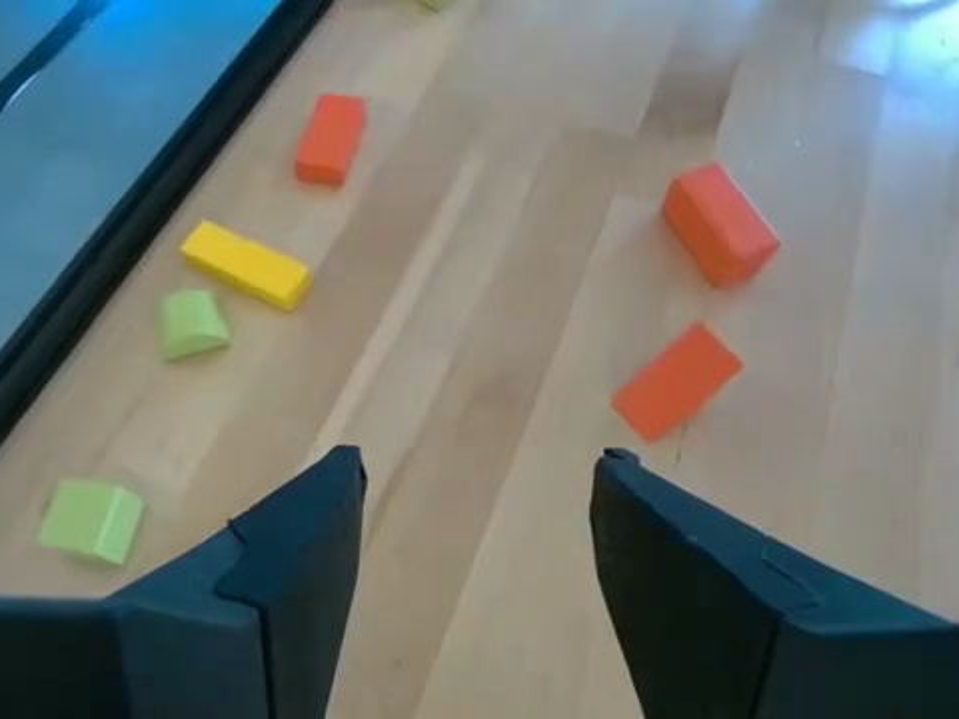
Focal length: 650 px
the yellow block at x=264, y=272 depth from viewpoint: 35.5 centimeters
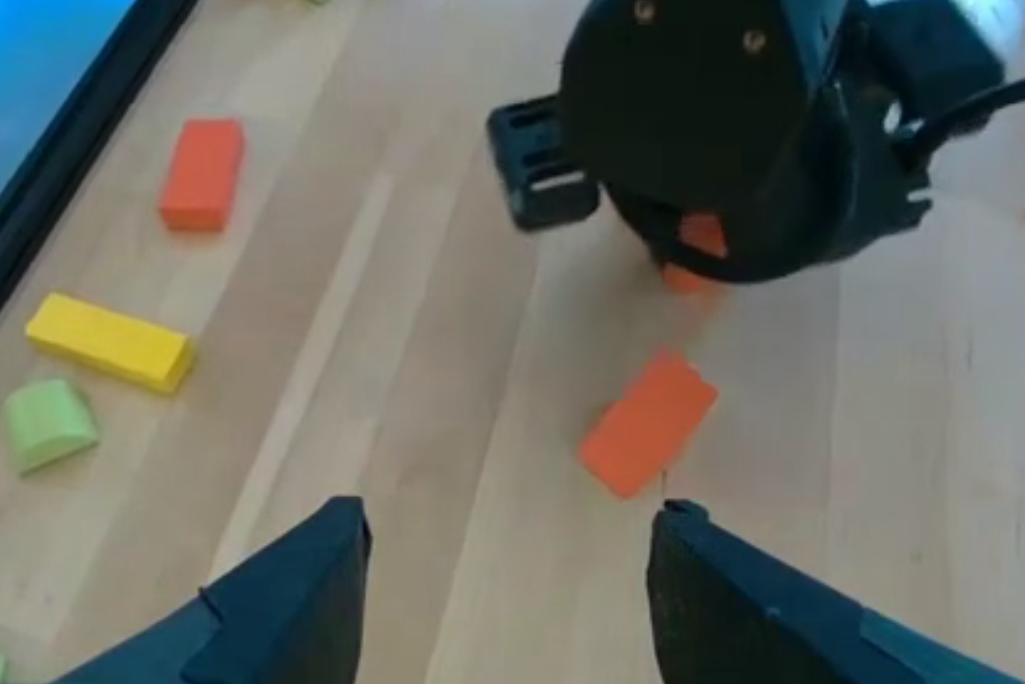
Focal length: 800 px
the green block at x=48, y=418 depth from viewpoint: 33.5 centimeters
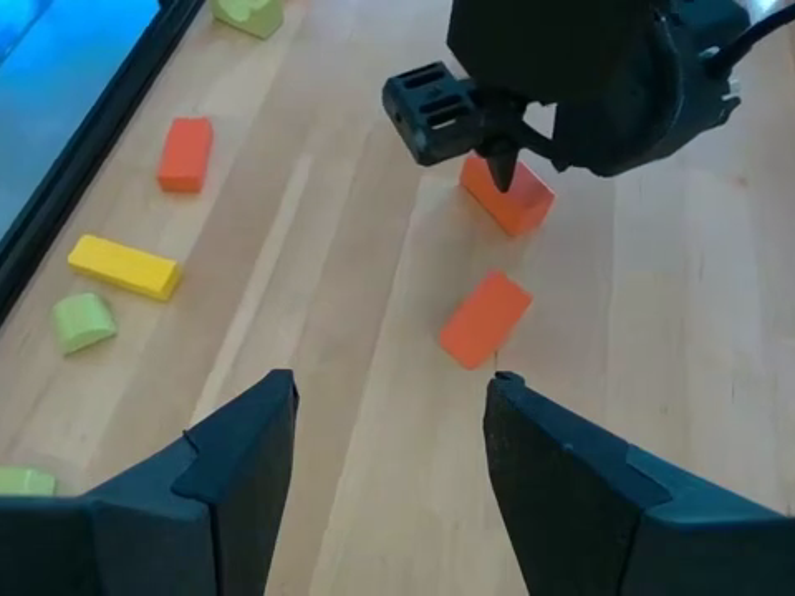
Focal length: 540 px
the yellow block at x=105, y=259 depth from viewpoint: 35.8 centimeters
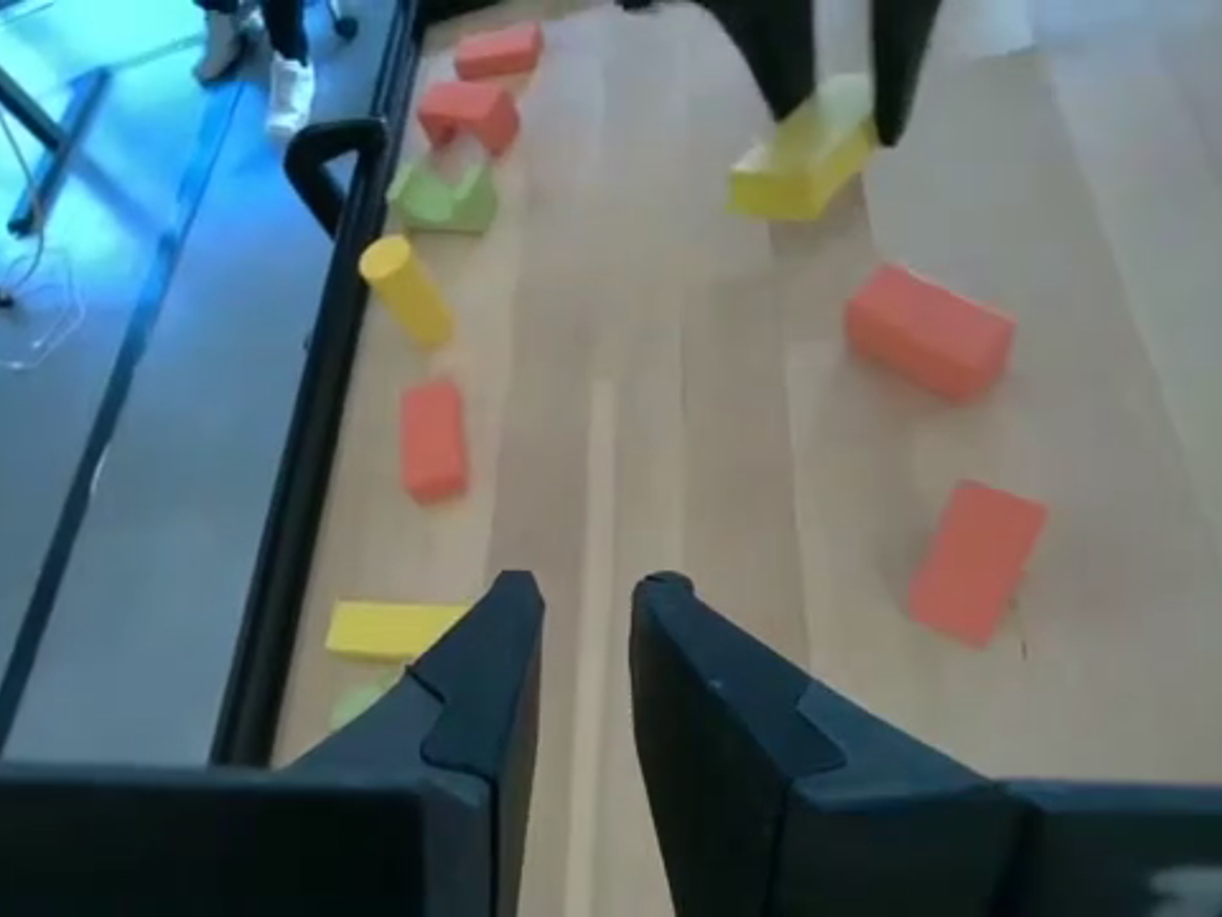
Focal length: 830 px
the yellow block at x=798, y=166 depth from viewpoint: 23.4 centimeters
